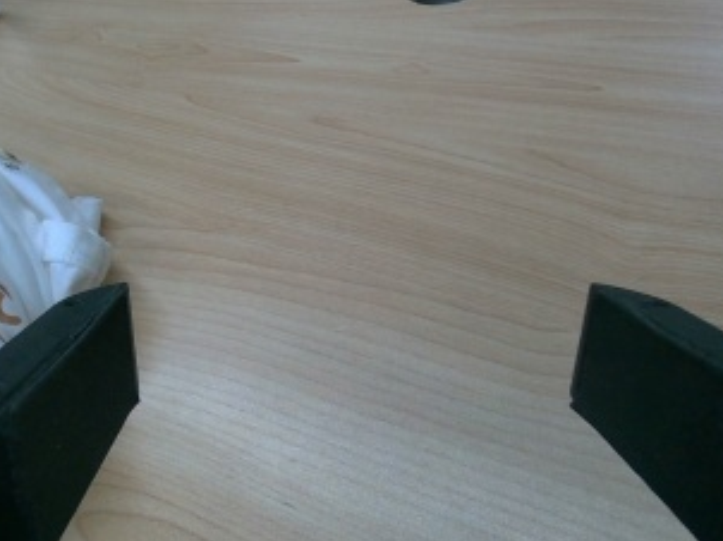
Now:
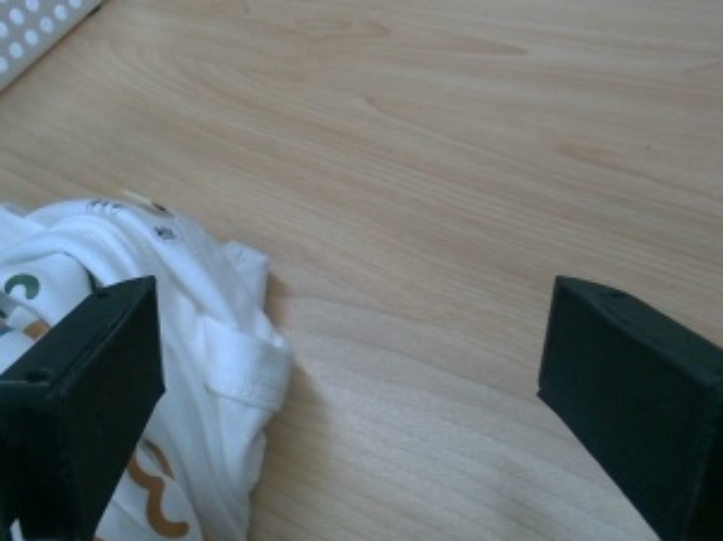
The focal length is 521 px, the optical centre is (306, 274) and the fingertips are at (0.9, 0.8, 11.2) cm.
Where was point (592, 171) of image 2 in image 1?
[329, 131]
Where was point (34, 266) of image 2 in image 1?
out of view
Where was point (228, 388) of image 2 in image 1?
[56, 255]
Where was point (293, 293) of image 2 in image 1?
[122, 226]
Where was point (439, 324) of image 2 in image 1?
[221, 232]
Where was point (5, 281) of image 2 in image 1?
out of view
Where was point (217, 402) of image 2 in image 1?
[49, 266]
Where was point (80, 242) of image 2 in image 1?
out of view
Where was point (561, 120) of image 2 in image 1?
[315, 102]
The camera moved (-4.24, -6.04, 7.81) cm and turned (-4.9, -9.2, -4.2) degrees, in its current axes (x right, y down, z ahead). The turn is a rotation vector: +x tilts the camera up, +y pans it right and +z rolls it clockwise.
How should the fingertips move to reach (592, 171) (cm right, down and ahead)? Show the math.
Same point in image 1: (329, 131)
Lens distortion: small
Corrected for the turn = (329, 131) rotated by (4.9, 9.2, 4.2) degrees = (429, 83)
Parallax in x = 429 - 592 = -163 px
Pixels from centre = 429 - 306 = 123 px
Depth = (focal length × move right - pixels from centre × move ahead) / parallax = (521 × (-4.24) - 123 × 7.81) / (-163) = (-2209.04 - 960.63) / (-163) = -3169.67 / (-163) = 19.4 cm
Right of the camera = (x - centre x) × depth / focal length = (592 - 306) × 19.4 / 521 = 10.6 cm
Down from the camera = (y - centre y) × depth / focal length = (171 - 274) × 19.4 / 521 = -3.8 cm
From the fingertips = (right, down, depth) - fingertips = (10.6, -3.8, 19.4) - (0.9, 0.8, 11.2) = (9.7, -4.6, 8.2) cm
Between the fingers? no
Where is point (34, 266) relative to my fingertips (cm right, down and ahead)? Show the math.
Same point in image 1: out of view, so can't triangulate
Depth by eye ≈ 13.3 cm
Right of the camera = (x - centre x) × depth / focal length = (34 - 306) × 13.3 / 521 = -6.9 cm
Down from the camera = (y - centre y) × depth / focal length = (266 - 274) × 13.3 / 521 = -0.2 cm
From the fingertips = (right, down, depth) - fingertips = (-6.9, -0.2, 13.3) - (0.9, 0.8, 11.2) = (-7.8, -1.0, 2.1) cm
Between the fingers? no
